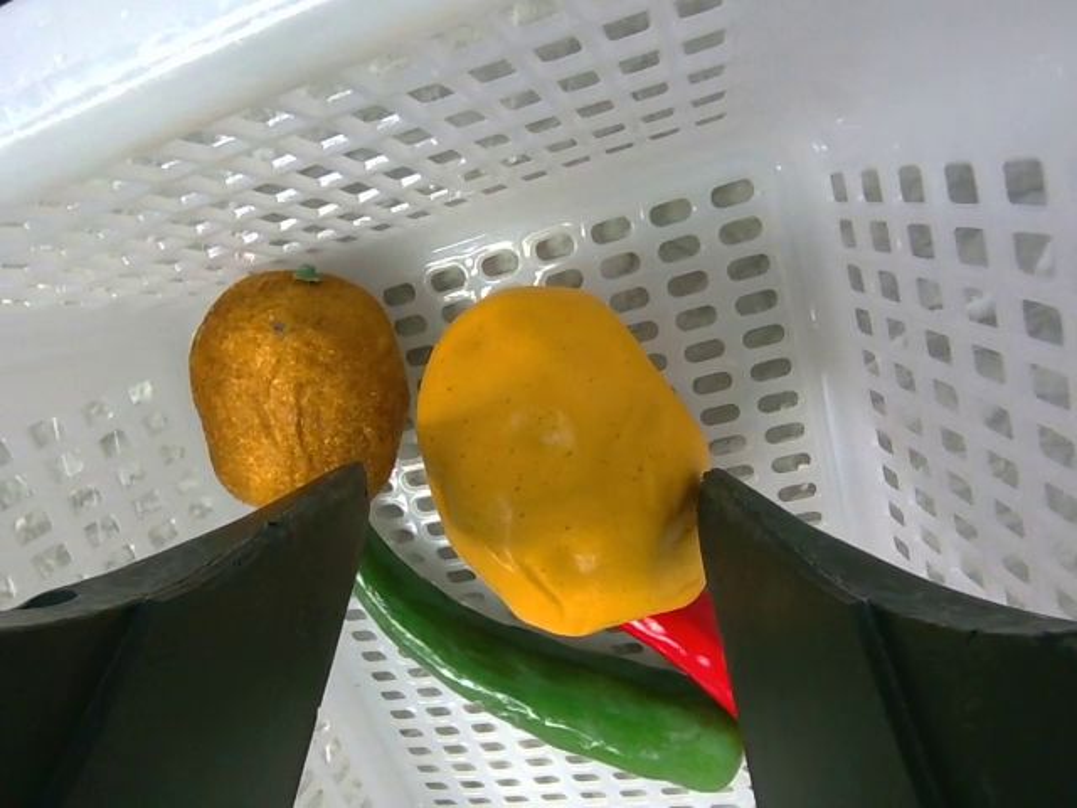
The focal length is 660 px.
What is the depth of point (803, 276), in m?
0.167
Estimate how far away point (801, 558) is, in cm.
9.1
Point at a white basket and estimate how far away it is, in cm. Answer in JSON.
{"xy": [817, 197], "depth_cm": 15.6}
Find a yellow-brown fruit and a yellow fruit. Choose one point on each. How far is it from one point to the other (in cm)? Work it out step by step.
Yellow-brown fruit: pixel (300, 394), depth ≈ 16.0 cm
Yellow fruit: pixel (566, 455), depth ≈ 13.1 cm
Difference across the image ≈ 6.5 cm
Depth difference = 16.0 - 13.1 = 2.9 cm
Straight-line distance = sqrt(difference across the image^2 + depth difference^2) = sqrt(6.5^2 + 2.9^2) = 7.1 cm
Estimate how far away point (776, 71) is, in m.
0.117
